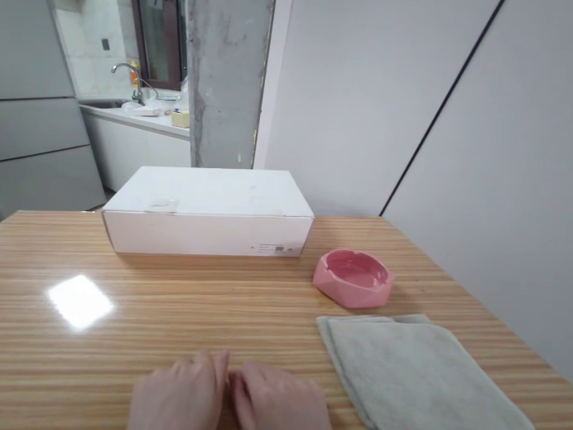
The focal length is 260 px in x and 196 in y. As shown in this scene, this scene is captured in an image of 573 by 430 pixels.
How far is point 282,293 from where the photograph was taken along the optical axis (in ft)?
1.45

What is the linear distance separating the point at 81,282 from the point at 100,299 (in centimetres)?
5.6

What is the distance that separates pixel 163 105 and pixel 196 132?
615 millimetres

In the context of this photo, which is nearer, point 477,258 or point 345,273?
point 345,273

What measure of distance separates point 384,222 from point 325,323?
1.237ft

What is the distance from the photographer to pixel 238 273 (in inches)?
18.20

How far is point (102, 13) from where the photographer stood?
133.3 cm

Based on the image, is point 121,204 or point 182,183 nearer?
point 121,204

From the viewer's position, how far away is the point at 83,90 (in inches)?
71.90

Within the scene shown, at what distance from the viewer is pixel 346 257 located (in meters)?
0.48

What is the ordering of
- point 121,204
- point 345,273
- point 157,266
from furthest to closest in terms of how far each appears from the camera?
point 345,273
point 157,266
point 121,204

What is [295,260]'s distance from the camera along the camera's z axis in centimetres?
52.6

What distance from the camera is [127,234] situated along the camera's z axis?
1.342 ft

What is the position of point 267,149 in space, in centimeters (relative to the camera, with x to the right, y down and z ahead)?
(-5.8, -26.0, 75.3)

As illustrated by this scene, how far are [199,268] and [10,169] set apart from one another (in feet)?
4.56

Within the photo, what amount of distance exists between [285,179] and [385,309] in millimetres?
332

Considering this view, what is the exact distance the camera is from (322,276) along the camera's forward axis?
0.44m

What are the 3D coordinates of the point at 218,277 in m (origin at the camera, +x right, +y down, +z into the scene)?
(-0.117, 0.138, 0.444)

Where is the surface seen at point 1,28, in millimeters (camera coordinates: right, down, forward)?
(-1093, -952, 671)

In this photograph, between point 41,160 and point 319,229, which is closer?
point 319,229

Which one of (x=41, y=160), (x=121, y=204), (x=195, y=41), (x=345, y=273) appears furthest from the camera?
(x=41, y=160)

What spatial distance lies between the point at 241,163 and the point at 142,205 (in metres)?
0.42

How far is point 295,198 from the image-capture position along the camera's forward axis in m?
0.49
